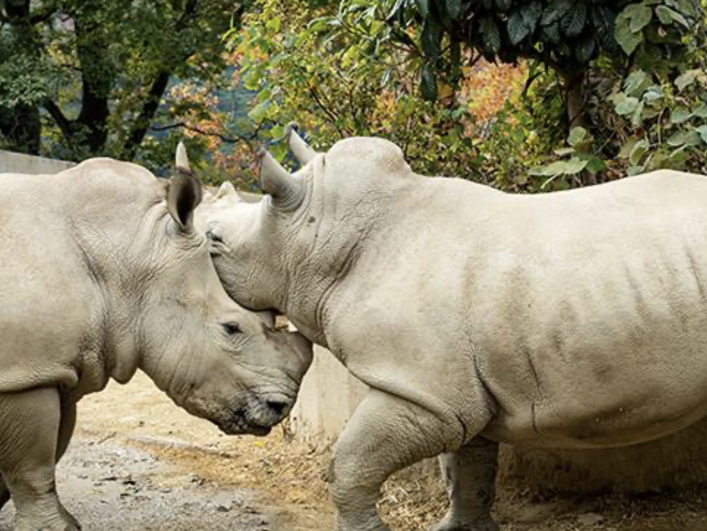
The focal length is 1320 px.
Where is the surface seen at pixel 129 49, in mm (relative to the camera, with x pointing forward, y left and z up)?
(19009, 3227, 3113)

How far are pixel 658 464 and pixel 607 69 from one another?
2.33 m

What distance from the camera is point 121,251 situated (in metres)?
5.50

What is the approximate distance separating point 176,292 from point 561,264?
173 cm

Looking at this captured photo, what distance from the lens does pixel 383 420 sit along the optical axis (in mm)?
4682

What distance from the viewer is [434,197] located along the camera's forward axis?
4998mm

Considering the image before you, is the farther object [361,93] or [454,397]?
[361,93]

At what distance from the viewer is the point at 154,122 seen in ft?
68.3

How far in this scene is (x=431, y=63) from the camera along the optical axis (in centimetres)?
680

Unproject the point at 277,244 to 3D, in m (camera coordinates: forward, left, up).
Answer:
(5.18, 0.30, 0.08)

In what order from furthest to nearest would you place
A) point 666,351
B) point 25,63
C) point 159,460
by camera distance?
point 25,63 → point 159,460 → point 666,351

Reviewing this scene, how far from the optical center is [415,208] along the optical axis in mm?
4981

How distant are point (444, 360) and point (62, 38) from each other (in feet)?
50.6

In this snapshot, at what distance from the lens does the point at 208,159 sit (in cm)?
2344

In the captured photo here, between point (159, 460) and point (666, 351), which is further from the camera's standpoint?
point (159, 460)

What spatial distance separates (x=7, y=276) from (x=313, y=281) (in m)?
1.20

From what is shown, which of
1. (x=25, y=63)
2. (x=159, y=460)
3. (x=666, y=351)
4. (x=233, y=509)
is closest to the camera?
(x=666, y=351)

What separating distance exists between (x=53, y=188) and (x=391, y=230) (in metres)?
1.55

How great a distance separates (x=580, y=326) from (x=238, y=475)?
3368mm

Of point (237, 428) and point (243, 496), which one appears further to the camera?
point (243, 496)

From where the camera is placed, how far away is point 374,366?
4697mm

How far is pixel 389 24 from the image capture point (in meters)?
6.93

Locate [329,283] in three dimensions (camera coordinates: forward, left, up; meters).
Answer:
(5.04, 0.09, -0.07)
